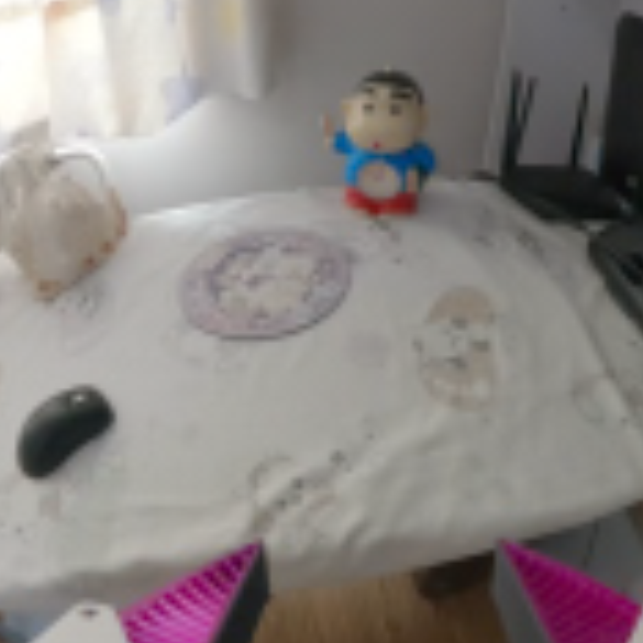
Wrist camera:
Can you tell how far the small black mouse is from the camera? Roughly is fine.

434 mm

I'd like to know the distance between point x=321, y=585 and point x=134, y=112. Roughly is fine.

769 mm

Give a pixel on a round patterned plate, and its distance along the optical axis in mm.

x=261, y=283, 617 mm

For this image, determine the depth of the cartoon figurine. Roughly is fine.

620 mm

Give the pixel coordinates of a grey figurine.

There isn't a grey figurine in this view.

